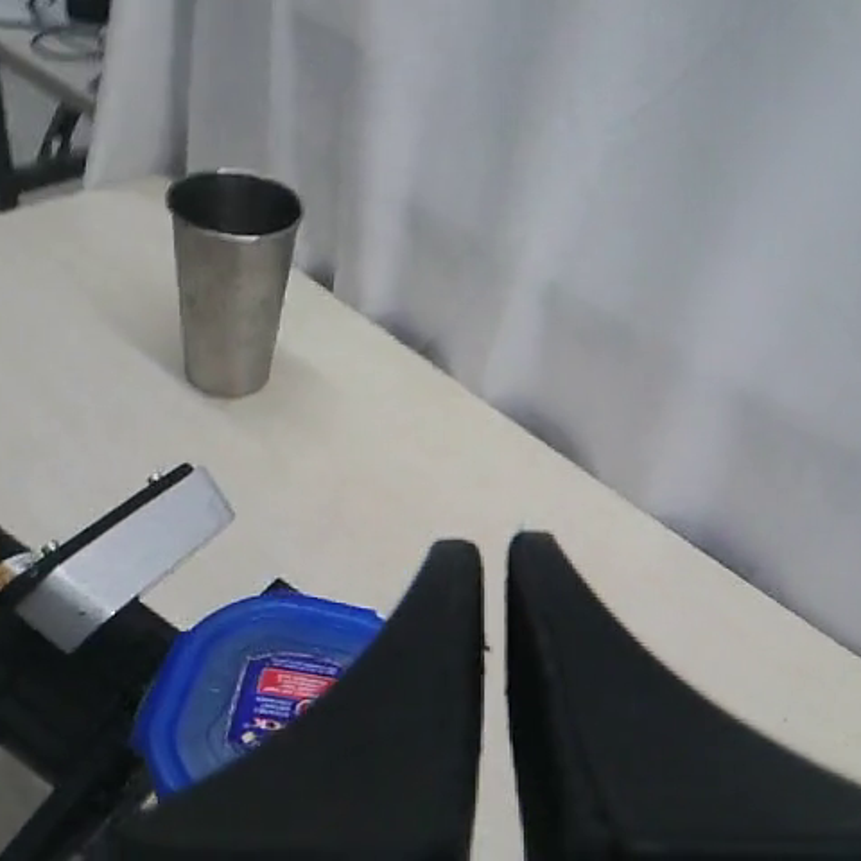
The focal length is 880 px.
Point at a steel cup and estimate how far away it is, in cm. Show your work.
Pixel: (232, 277)
Edges: (234, 171), (234, 397)
Size in pixels = 397 - 171 = 226 px
Actual size ≈ 17.3 cm
Depth = focal length × actual size / size in pixels = 880 × 17.3 / 226 = 67.4 cm
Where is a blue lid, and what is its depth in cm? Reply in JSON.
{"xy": [255, 689], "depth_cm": 29.7}
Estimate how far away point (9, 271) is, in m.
0.73
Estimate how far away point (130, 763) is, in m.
0.30
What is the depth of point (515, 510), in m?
0.66
